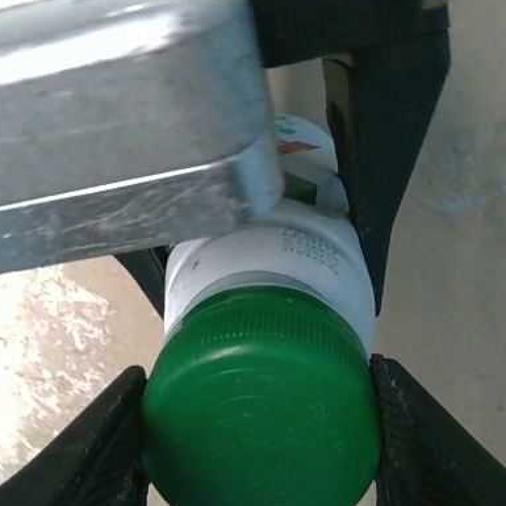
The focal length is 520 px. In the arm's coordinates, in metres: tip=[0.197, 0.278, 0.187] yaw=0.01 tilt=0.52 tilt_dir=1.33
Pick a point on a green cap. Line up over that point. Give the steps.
Green cap: at (263, 437)
Where the gripper would land: (261, 389)
Offset right in the picture ~ -0.002 m
Offset up in the picture ~ -0.002 m
Picture right, in the arm's axes = (cos(yaw), sin(yaw)) = (cos(0.01), sin(0.01)) = (1.000, 0.010)
Picture up, in the arm's axes = (-sin(yaw), cos(yaw)) = (-0.010, 1.000)
Move = offset right * picture right + offset up * picture up = -0.002 * (1.000, 0.010) + (-0.002) * (-0.010, 1.000) = (-0.002, -0.002) m
Goal = tip + move = (0.197, 0.278) + (-0.002, -0.002) = (0.195, 0.276) m
Length of the move = sqrt((-0.002)**2 + (-0.002)**2) = 0.003 m
Lined up before moving (within 0.02 m)? 0.003 < 0.02, so yes
